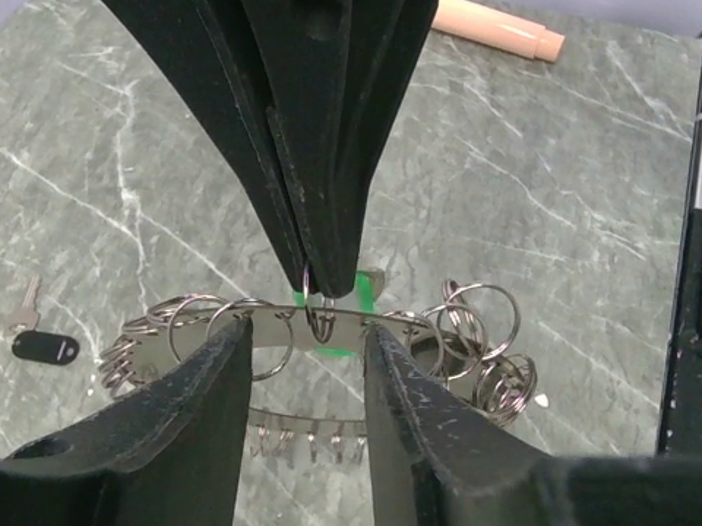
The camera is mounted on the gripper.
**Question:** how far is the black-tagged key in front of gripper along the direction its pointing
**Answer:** 15.6 centimeters.

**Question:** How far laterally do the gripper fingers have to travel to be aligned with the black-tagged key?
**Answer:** Left: 20.3 centimeters.

